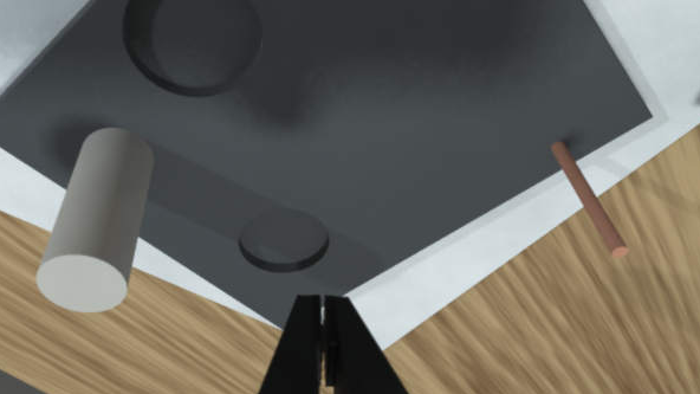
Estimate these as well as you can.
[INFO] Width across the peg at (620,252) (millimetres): 5 mm
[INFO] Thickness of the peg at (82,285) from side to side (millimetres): 26 mm
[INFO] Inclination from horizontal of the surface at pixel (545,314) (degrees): 0°
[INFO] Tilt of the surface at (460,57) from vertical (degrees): 90°
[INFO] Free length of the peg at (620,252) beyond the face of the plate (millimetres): 55 mm
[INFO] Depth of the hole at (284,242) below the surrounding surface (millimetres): 6 mm
